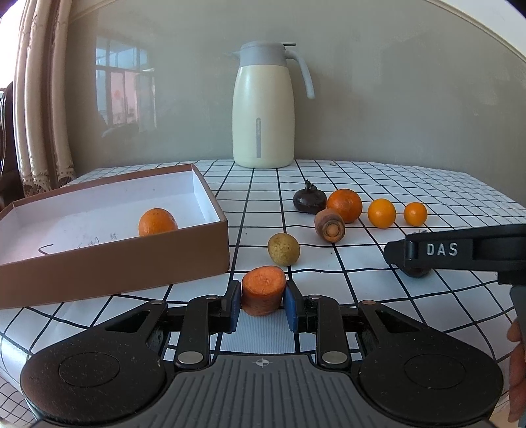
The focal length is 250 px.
In the real world, how wide is the small tan round fruit @ (283, 247)?
[A] 14mm
[B] 26mm
[B] 26mm
Work out which of the box and the carrot stub @ (263, 284) is closer to the camera.
[A] the box
[B] the carrot stub
[B] the carrot stub
